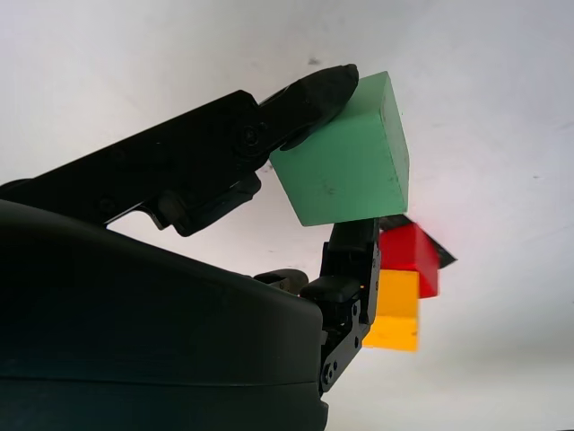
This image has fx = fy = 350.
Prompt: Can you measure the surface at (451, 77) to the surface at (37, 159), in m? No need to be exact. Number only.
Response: 0.43

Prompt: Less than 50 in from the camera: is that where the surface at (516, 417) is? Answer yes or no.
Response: yes

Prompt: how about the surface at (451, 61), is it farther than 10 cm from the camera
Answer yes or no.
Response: yes

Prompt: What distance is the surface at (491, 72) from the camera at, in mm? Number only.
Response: 211

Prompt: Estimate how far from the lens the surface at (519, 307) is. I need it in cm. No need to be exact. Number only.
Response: 35

